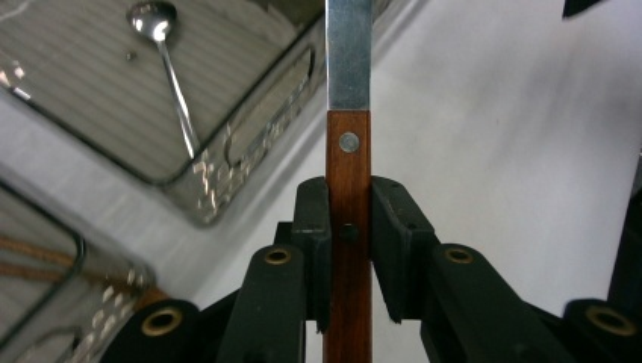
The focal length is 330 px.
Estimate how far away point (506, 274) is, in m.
0.21
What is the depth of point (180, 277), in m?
0.19
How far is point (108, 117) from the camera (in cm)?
22.4
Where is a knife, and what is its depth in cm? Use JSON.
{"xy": [345, 133], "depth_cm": 8.8}
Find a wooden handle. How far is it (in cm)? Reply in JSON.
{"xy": [349, 335], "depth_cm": 9.0}
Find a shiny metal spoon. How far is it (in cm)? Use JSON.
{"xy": [152, 15], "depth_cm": 25.5}
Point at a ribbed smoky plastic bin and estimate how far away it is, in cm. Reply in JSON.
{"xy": [81, 67], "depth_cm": 23.8}
